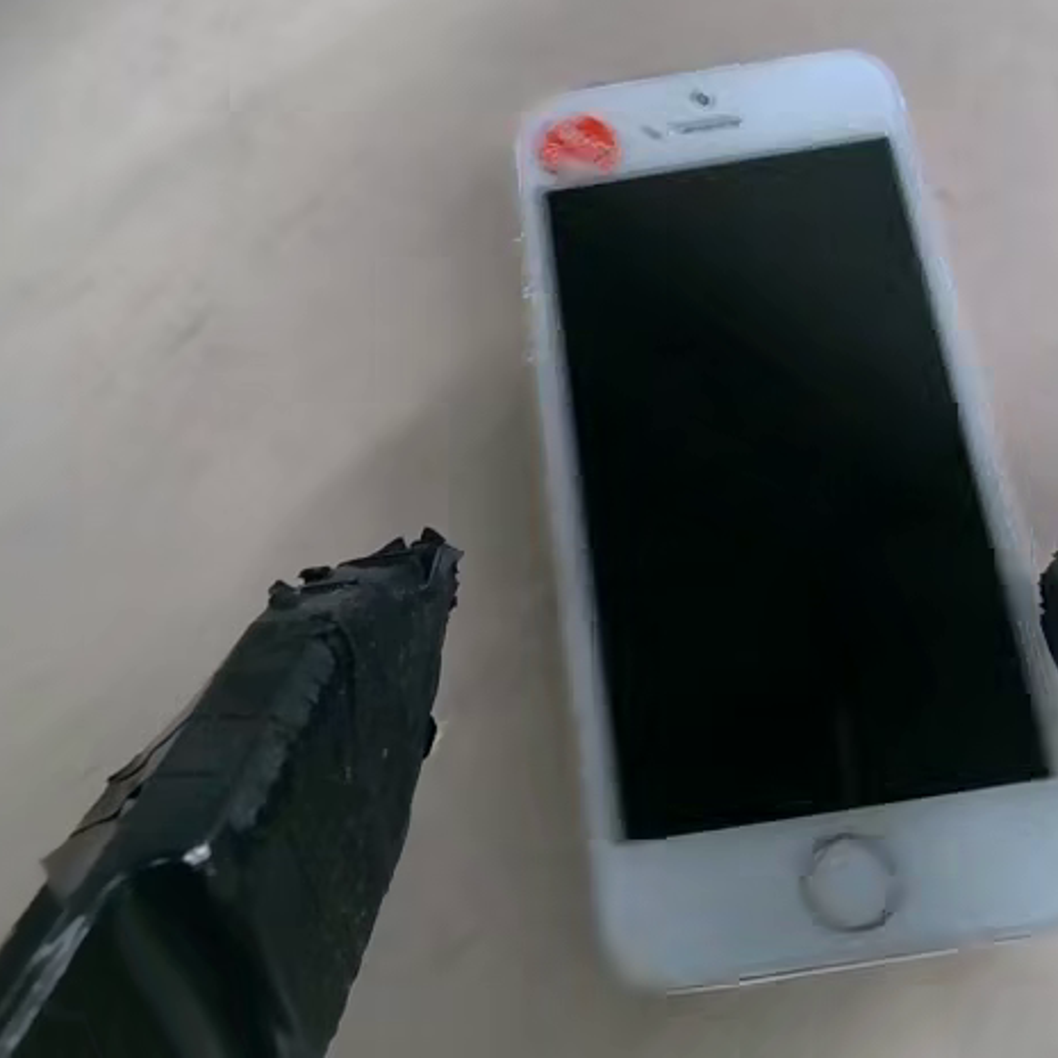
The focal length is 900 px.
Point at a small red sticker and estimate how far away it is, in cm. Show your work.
Position in the image: (583, 146)
Endpoints: (540, 146), (617, 143)
Span in the image = sqrt((617 - 540)**2 + (146 - 143)**2) = 77 px
Physical span ~ 1.1 cm
Depth = focal length * physical span / span in the image = 900 * 1.1 / 77 = 12.9 cm
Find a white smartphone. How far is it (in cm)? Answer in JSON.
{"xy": [831, 745], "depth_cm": 9.7}
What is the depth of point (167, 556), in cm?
13.0
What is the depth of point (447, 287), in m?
0.141
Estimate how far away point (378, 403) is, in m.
0.135
